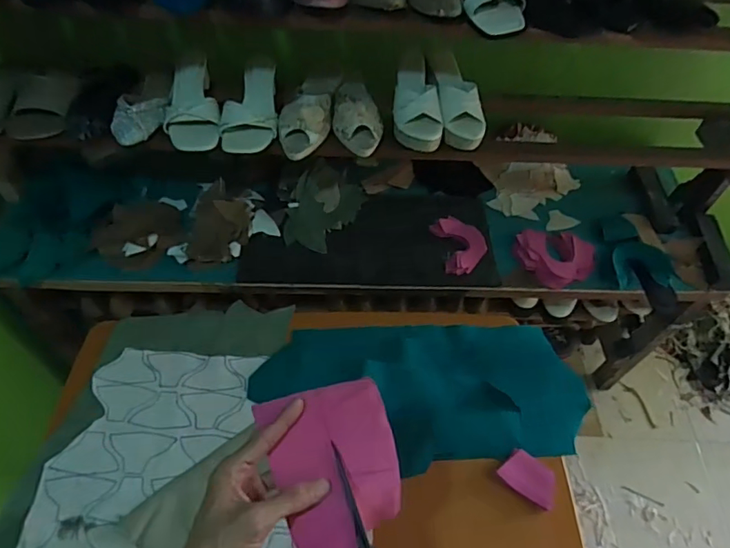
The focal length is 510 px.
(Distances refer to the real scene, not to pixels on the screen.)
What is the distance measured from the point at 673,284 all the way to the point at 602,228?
0.617ft

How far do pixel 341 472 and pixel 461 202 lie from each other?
33.77 inches

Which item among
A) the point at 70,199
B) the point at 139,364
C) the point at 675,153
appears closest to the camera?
the point at 139,364

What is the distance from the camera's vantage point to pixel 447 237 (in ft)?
3.587

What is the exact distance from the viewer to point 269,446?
1.477 feet

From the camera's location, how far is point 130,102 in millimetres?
894

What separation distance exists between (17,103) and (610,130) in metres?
1.238

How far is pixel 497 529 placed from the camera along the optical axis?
2.215 feet

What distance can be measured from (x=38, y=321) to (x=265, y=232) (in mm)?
538

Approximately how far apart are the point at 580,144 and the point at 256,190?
0.803 m

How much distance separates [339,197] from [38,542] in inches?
30.88

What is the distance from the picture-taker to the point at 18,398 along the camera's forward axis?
121.0 cm

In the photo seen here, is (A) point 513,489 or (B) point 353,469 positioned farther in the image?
(A) point 513,489

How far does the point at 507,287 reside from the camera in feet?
3.519

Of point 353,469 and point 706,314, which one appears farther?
point 706,314

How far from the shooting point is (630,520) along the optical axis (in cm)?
138.6

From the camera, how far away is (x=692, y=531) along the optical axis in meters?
1.367

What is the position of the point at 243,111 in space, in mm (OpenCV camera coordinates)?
(-213, -284, 901)

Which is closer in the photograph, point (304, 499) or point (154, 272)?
point (304, 499)

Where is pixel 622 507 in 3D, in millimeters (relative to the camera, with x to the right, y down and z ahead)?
(705, 639, 1408)

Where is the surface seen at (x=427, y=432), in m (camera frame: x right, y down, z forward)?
(0.091, 0.231, 0.752)

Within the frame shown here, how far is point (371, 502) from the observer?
460 mm

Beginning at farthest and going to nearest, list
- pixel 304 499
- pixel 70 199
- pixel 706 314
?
pixel 706 314 → pixel 70 199 → pixel 304 499
